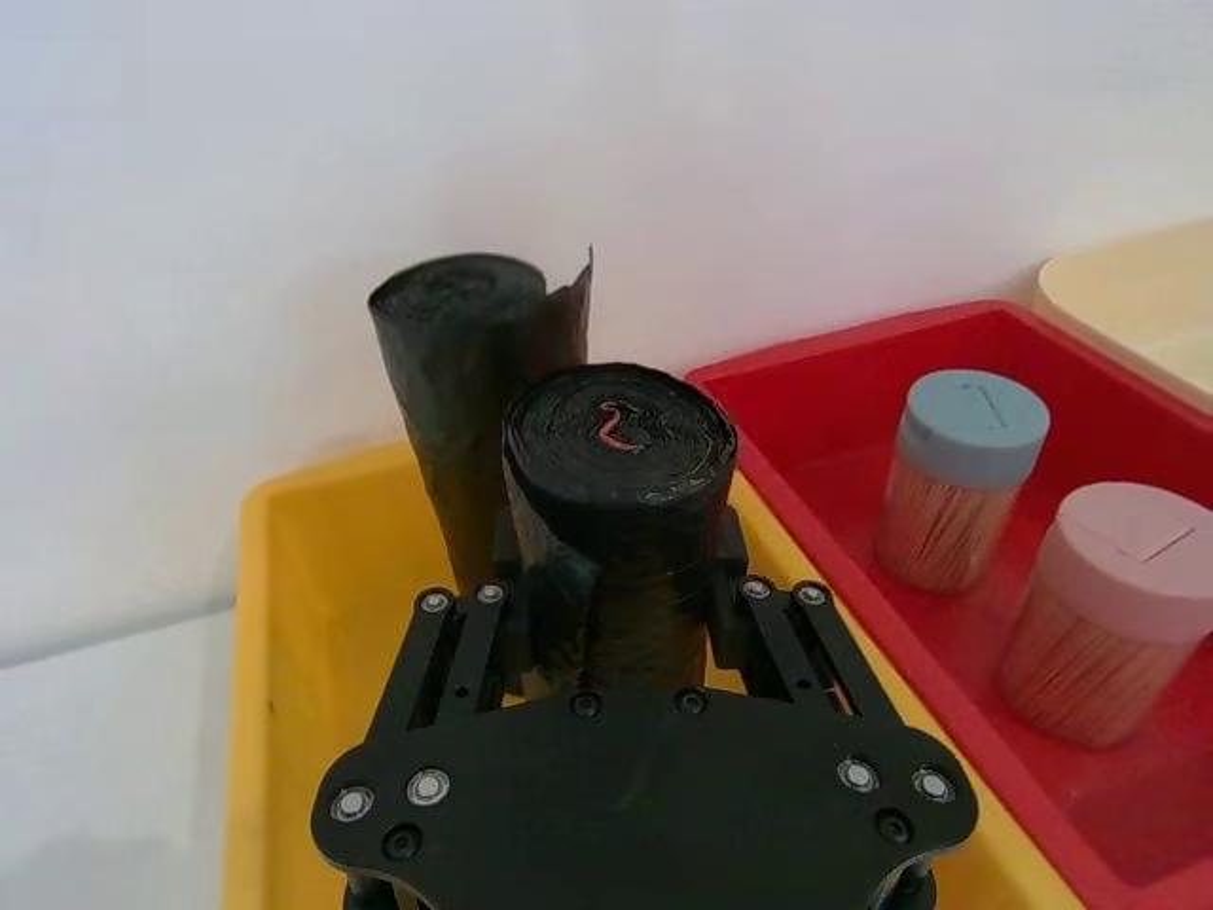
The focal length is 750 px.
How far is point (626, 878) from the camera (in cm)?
8.9
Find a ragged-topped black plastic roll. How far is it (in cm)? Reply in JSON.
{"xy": [620, 455], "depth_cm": 14.1}
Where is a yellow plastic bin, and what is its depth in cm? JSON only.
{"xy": [338, 548], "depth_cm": 30.4}
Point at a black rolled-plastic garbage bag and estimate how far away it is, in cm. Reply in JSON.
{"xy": [469, 327], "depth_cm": 17.9}
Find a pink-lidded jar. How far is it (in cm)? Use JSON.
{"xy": [1119, 607], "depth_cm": 21.0}
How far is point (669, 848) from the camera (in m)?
0.09
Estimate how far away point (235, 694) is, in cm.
21.5
